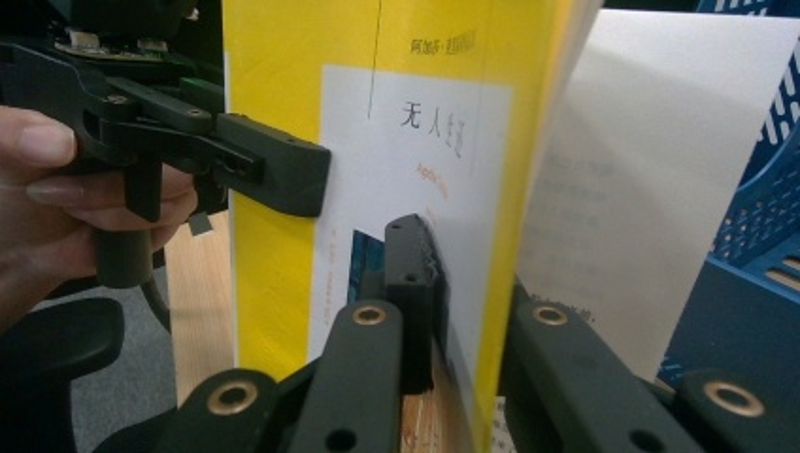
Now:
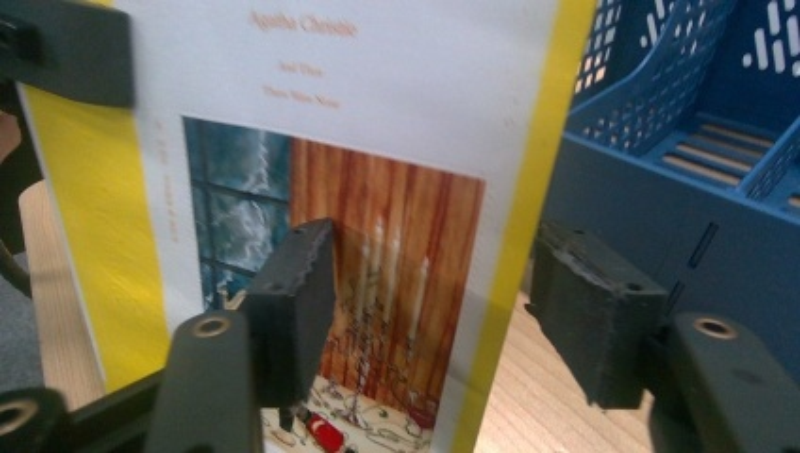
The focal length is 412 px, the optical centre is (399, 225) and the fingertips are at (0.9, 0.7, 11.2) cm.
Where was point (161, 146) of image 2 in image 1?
[331, 248]
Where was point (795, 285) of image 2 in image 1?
out of view
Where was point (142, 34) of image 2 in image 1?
[338, 166]
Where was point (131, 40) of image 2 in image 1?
[329, 169]
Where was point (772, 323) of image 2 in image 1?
out of view
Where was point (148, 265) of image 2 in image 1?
[298, 338]
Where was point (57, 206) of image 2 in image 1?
[235, 280]
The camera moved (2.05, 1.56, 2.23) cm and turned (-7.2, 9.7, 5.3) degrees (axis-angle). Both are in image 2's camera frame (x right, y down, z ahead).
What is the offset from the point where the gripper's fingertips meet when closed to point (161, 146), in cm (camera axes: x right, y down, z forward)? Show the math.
Match in image 1: (331, 248)
Lens distortion: small
Corrected for the turn = (331, 248) rotated by (7.2, -9.7, -5.3) degrees = (257, 206)
Disparity in x = 257 - 161 = 96 px
Pixels from centre = 257 - 399 = -142 px
Depth = (focal length * move right - pixels from centre * move ahead) / disparity = (412 * 2.05 - (-142) * 2.23) / 96 = (844.6 - (-316.66)) / 96 = 1161.26 / 96 = 12.1 cm
Right of the camera = (x - centre x) * depth / focal length = (161 - 399) * 12.1 / 412 = -7.0 cm
Down from the camera = (y - centre y) * depth / focal length = (146 - 225) * 12.1 / 412 = -2.3 cm
Offset = (right, down, depth) - fingertips = (-7.0, -2.3, 12.1) - (0.9, 0.7, 11.2) = (-7.9, -3.0, 0.9) cm
Between the fingers? no
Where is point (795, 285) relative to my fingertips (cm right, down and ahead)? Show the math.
Match in image 1: out of view, so can't triangulate
Depth by eye: about 15.0 cm
Right of the camera: about 14.6 cm
Down from the camera: about 2.2 cm
Offset = (right, down, depth) - fingertips = (14.6, 2.2, 15.0) - (0.9, 0.7, 11.2) = (13.7, 1.5, 3.8) cm
Between the fingers? no
